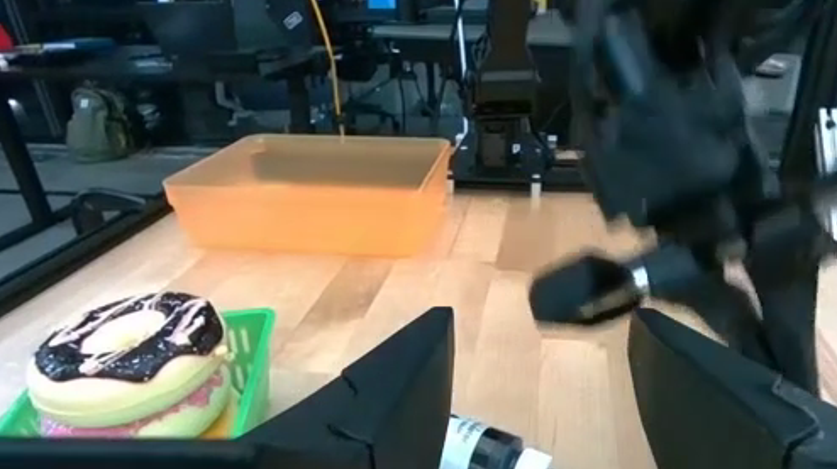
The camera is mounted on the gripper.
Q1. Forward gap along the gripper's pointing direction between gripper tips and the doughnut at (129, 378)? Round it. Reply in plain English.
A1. Depth-wise, along the approach, the doughnut at (129, 378) lies in front of the fingers by 4 in.

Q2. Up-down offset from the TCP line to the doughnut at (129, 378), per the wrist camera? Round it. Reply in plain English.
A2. The up/down move of the end effector in its own frame that lines it up with the doughnut at (129, 378) is 3 in down.

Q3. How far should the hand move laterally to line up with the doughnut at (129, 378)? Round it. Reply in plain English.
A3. Centering the tool tip on the doughnut at (129, 378) calls for a sideways translation of 7 in left.

